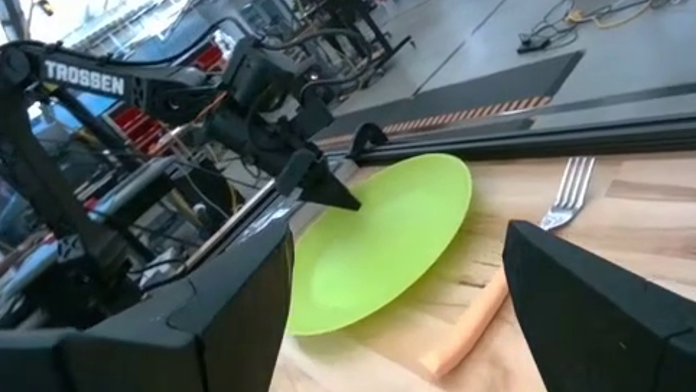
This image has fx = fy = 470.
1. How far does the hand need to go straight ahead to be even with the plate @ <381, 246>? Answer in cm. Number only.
33.1
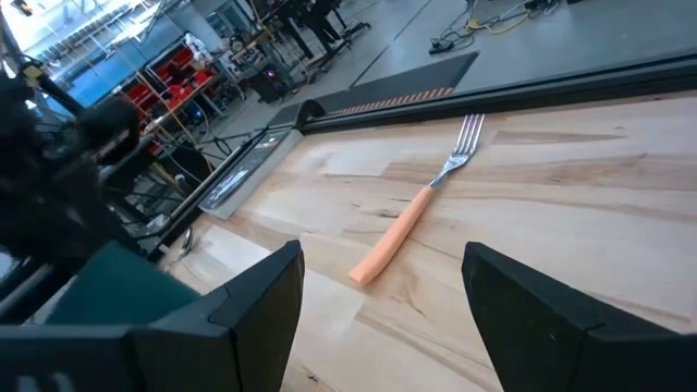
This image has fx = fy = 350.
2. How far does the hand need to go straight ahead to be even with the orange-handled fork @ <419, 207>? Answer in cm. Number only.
19.8
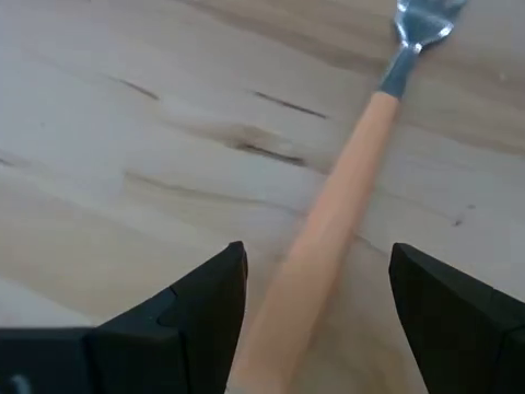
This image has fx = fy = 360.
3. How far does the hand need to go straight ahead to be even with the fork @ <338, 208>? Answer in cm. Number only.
2.1
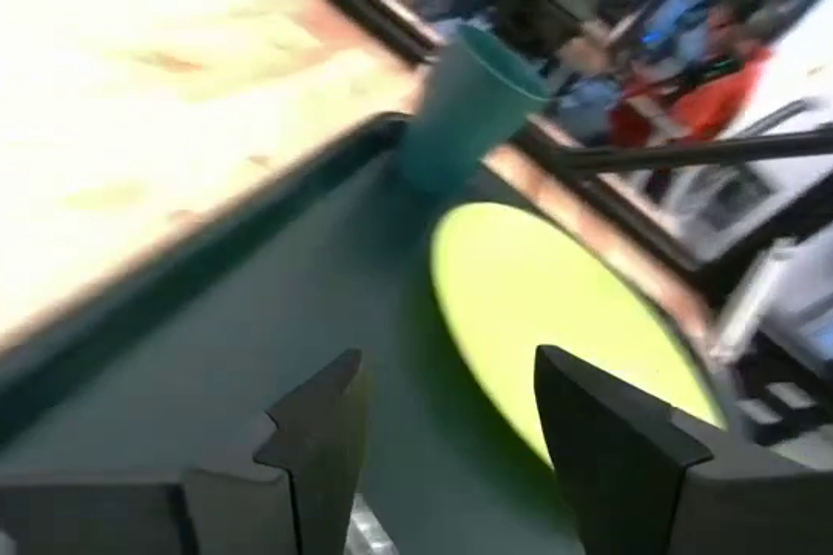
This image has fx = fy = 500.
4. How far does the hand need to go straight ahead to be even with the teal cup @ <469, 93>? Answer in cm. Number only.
25.6
